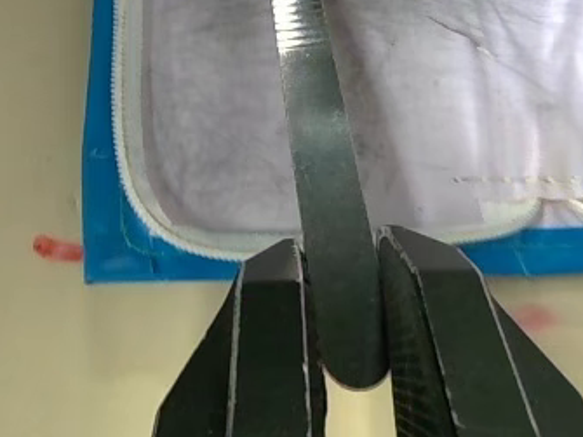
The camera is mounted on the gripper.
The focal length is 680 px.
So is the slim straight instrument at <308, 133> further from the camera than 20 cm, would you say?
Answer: No.
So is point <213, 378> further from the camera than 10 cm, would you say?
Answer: No.
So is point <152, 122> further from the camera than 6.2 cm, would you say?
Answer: Yes.
